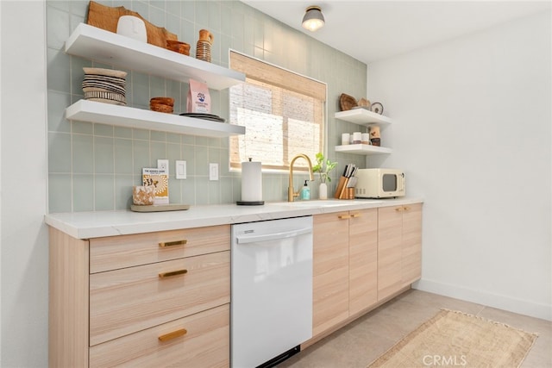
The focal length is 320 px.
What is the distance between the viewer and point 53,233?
146 cm

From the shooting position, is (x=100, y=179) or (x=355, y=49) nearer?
(x=100, y=179)

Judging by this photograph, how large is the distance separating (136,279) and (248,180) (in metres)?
1.08

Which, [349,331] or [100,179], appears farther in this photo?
[349,331]

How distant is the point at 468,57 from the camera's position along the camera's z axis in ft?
9.55

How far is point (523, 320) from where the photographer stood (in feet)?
8.20

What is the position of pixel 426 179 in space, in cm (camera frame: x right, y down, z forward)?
(148, -4, 318)

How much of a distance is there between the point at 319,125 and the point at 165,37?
164 centimetres

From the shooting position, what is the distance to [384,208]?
264 cm

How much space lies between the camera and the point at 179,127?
1795mm

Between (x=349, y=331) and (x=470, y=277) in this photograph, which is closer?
(x=349, y=331)

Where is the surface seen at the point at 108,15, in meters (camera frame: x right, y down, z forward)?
(-0.88, -0.89, 1.70)

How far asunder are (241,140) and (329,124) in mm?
1084

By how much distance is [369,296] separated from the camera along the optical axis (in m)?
2.47

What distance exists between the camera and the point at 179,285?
4.42 ft

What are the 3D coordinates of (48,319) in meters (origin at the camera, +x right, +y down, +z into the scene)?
(-1.09, 0.65, 1.55)

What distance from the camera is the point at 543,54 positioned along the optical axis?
2525mm

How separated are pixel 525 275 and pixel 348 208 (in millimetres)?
1663

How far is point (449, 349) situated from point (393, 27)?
2.50 metres

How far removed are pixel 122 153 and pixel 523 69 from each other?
307 centimetres

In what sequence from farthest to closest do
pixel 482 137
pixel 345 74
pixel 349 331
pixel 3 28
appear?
pixel 345 74, pixel 482 137, pixel 349 331, pixel 3 28

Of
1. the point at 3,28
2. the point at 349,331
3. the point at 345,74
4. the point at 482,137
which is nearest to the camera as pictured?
the point at 3,28

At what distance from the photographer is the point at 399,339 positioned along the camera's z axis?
7.13 feet
